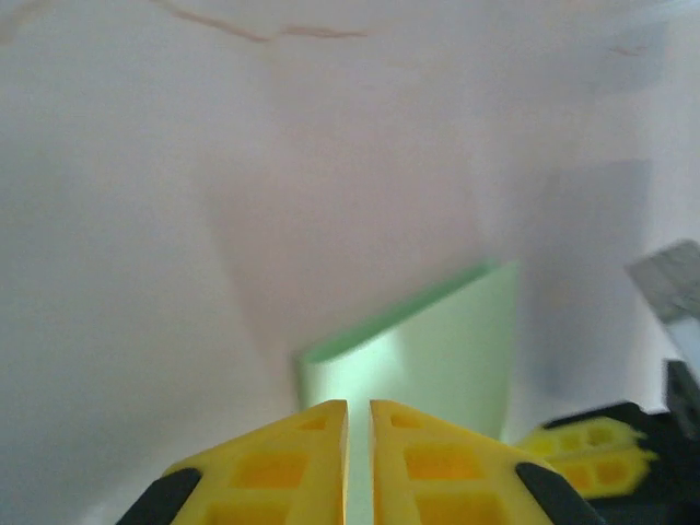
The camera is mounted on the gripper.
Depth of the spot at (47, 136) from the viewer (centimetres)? 7.4 cm
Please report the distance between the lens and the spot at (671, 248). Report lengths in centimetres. 14.8 cm
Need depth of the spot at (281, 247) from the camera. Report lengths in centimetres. 10.7 cm
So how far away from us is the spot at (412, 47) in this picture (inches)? 5.1 in
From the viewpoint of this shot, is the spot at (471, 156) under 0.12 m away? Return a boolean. false
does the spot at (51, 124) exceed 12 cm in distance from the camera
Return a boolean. false
